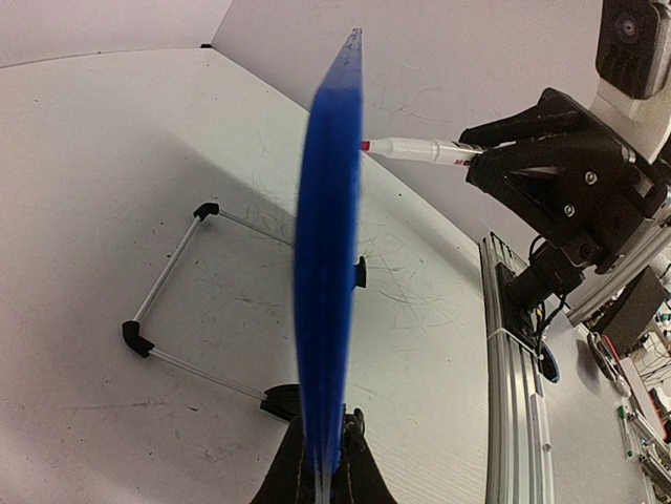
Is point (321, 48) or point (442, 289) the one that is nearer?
point (442, 289)

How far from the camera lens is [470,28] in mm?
538

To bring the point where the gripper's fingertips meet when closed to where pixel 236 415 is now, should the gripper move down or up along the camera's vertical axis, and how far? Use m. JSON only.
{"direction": "down", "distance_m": 0.056}

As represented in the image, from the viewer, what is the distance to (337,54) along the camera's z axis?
0.640 meters

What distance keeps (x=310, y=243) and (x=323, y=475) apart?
0.171 feet

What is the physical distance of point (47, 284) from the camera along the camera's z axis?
7.32 inches

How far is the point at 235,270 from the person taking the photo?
0.961ft

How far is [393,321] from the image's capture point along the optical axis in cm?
36.0

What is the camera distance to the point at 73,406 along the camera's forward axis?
15.0cm

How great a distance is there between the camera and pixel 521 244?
67.7cm

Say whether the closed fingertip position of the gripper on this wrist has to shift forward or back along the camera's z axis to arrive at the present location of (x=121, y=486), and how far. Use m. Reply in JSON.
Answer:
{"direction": "forward", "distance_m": 0.042}

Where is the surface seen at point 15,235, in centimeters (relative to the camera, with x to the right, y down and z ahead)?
(-22.4, -0.7, 18.9)

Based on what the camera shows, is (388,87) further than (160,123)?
Yes

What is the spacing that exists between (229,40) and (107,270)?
0.675 meters

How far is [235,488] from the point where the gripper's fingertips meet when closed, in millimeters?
128

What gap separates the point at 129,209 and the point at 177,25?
51.0 cm

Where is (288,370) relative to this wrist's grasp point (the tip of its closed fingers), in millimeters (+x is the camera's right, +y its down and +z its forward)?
(-28, 40, 159)

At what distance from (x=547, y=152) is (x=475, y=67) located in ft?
1.808

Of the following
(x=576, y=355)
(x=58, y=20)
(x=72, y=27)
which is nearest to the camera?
(x=58, y=20)

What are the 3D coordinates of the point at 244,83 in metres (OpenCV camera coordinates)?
(-0.154, -0.305, 0.616)

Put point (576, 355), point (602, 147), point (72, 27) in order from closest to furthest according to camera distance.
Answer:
point (602, 147), point (72, 27), point (576, 355)

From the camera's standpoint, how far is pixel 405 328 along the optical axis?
0.362 metres

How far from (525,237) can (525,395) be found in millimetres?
395

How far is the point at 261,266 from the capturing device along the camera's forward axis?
0.313 meters

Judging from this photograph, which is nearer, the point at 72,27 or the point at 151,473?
the point at 151,473

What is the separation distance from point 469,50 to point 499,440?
0.621 metres

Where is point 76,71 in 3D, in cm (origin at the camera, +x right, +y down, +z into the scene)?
(-33.5, -23.1, 35.6)
